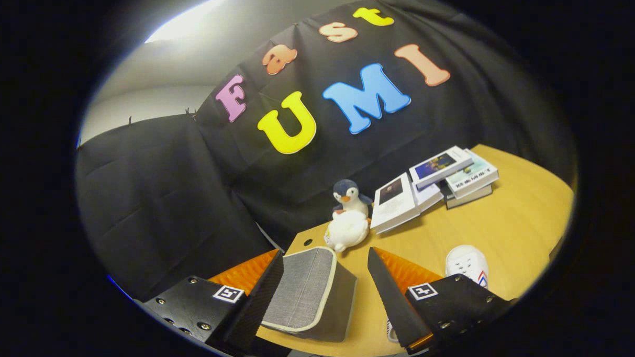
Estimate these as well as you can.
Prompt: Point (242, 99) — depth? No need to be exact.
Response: Approximately 36 in.

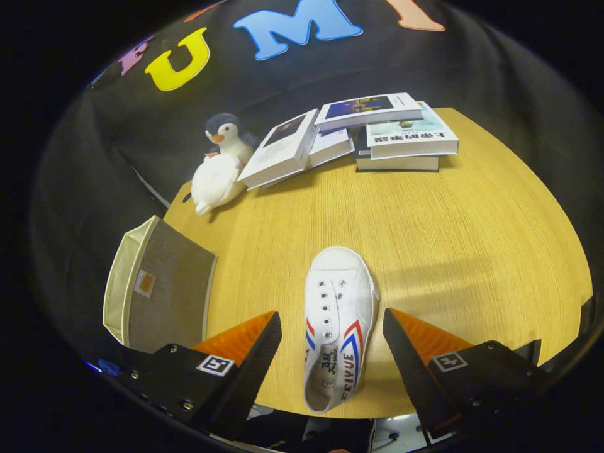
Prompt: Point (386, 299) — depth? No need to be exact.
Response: Approximately 9 in.

